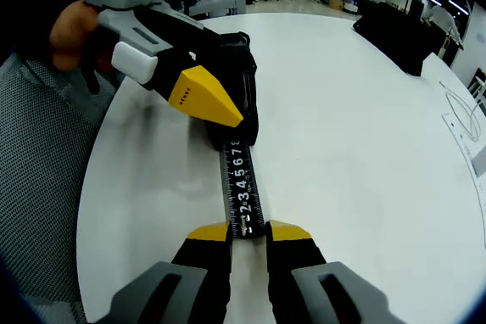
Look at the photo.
Please work out how wide the black tape measure is.
Answer: Approx. 24mm
What's the distance to the black tape measure from the camera position?
Answer: Approx. 123mm
